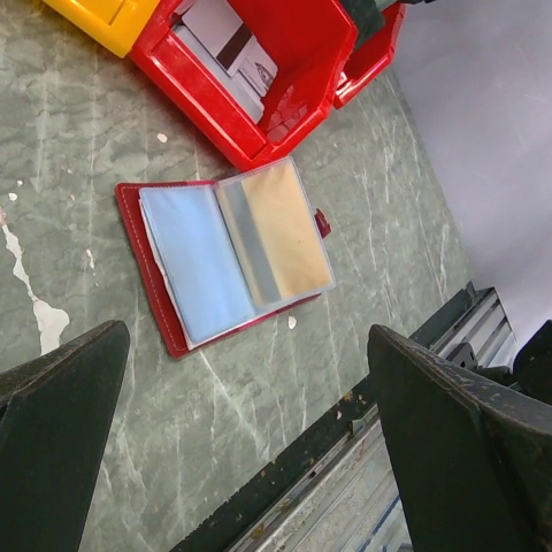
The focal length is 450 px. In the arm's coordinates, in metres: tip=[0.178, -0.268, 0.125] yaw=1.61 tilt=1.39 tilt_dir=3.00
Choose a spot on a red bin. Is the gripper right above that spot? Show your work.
Red bin: at (309, 35)
Where the gripper would land: (98, 386)
Gap right in the picture ≈ 0.114 m
Gap up in the picture ≈ 0.313 m
Picture right, in the arm's axes = (cos(yaw), sin(yaw)) = (cos(1.61), sin(1.61)) = (-0.039, 0.999)
Picture up, in the arm's axes = (-sin(yaw), cos(yaw)) = (-0.999, -0.039)
Move = gap right * picture right + gap up * picture up = 0.114 * (-0.039, 0.999) + 0.313 * (-0.999, -0.039) = (-0.317, 0.102) m
Goal = tip + move = (0.178, -0.268) + (-0.317, 0.102) = (-0.139, -0.166) m
Distance to move = sqrt((-0.317)^2 + 0.102^2) = 0.333 m
Lined up (within 0.02 m)? 0.333 >= 0.02, so no
